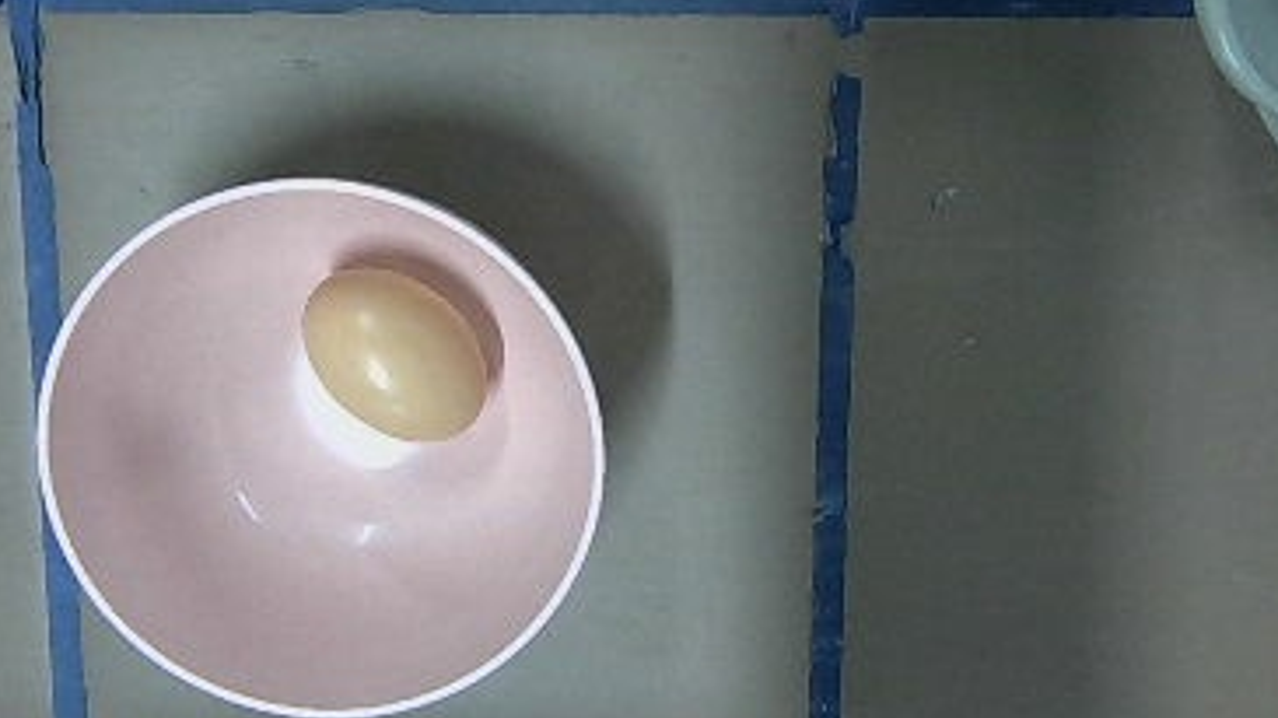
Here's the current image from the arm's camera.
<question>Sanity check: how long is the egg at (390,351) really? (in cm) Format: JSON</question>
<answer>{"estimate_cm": 5.8}</answer>
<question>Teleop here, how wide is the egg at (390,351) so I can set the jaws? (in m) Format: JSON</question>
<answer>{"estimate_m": 0.041}</answer>
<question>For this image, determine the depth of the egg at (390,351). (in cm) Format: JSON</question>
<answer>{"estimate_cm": 45.3}</answer>
